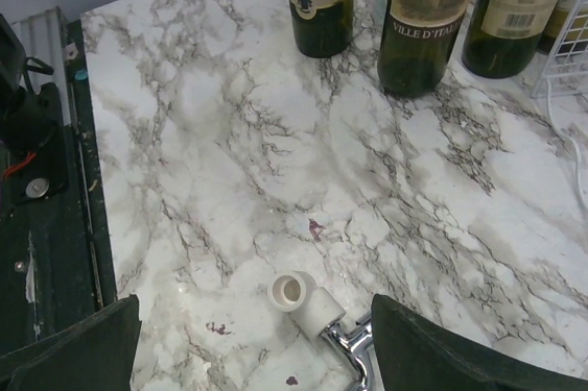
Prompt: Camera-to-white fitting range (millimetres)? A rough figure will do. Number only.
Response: 336

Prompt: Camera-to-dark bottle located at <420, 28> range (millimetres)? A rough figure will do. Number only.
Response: 375

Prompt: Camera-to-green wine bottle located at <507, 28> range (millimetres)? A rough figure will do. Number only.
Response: 398

